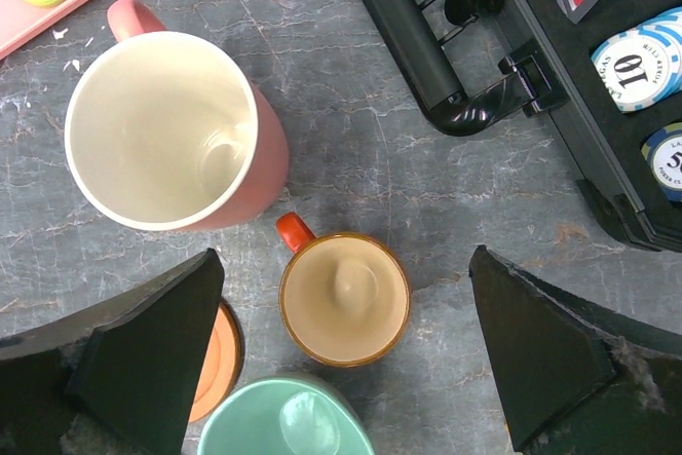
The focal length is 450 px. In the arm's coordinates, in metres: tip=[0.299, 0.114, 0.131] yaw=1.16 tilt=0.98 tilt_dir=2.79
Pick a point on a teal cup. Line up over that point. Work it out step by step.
Teal cup: at (287, 416)
Going straight down, the gripper lands at: (361, 256)
Gap right in the image ≈ -0.048 m
Gap up in the image ≈ -0.096 m
Image right, in the arm's axes = (cos(yaw), sin(yaw)) = (cos(1.16), sin(1.16)) = (0.399, 0.917)
Image up, in the arm's axes = (-sin(yaw), cos(yaw)) = (-0.917, 0.399)
Move = gap right × image right + gap up × image up = -0.048 × (0.399, 0.917) + (-0.096) × (-0.917, 0.399) = (0.069, -0.082) m
Target = tip + move = (0.299, 0.114) + (0.069, -0.082) = (0.368, 0.032) m
Distance to move = √(0.069² + (-0.082)²) = 0.107 m
Lined up to begin with (within 0.02 m)? 0.107 ≥ 0.02, so no
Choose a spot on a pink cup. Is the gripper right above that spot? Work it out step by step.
Pink cup: at (178, 147)
Going straight down, the gripper lands at: (361, 256)
Gap right in the image ≈ -0.103 m
Gap up in the image ≈ 0.061 m
Image right, in the arm's axes = (cos(yaw), sin(yaw)) = (cos(1.16), sin(1.16)) = (0.399, 0.917)
Image up, in the arm's axes = (-sin(yaw), cos(yaw)) = (-0.917, 0.399)
Move = gap right × image right + gap up × image up = -0.103 × (0.399, 0.917) + 0.061 × (-0.917, 0.399) = (-0.097, -0.070) m
Target = tip + move = (0.299, 0.114) + (-0.097, -0.070) = (0.202, 0.044) m
Distance to move = √((-0.097)² + (-0.070)²) = 0.120 m
Lined up (within 0.02 m)? 0.120 ≥ 0.02, so no
